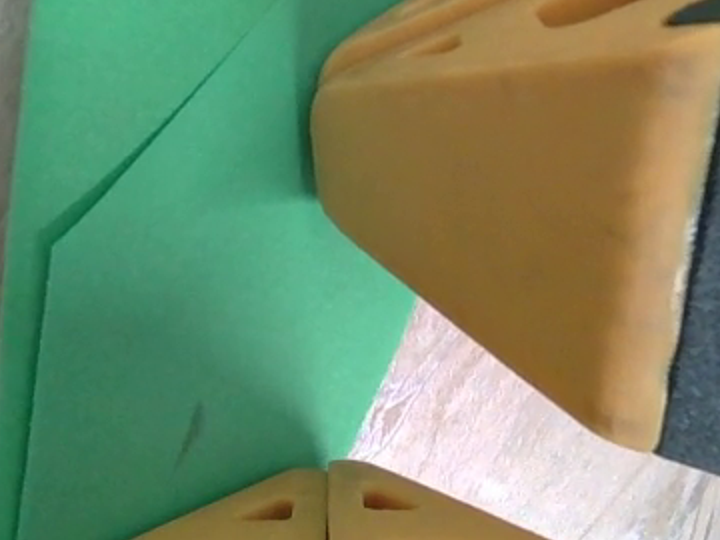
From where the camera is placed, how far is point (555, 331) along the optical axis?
6.3 centimetres

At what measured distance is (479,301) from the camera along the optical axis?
2.67 inches

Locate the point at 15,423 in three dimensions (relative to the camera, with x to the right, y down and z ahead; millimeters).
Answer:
(-29, 13, 64)

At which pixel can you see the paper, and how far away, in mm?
(205, 141), 69 mm

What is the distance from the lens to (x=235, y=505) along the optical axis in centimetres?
8.1

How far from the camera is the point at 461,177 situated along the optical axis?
6.3 cm

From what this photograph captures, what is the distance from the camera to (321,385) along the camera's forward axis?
3.56 inches

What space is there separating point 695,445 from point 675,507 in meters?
0.169

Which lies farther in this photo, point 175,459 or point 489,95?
point 175,459

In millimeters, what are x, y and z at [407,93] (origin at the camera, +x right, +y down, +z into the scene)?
(4, -15, 64)

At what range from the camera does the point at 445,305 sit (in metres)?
0.072

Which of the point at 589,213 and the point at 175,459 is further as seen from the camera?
the point at 175,459

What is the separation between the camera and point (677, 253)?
5.4 cm

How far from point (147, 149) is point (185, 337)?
1.9cm

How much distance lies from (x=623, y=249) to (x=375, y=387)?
1.94 inches

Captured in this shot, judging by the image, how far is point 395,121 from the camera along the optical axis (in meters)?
0.066
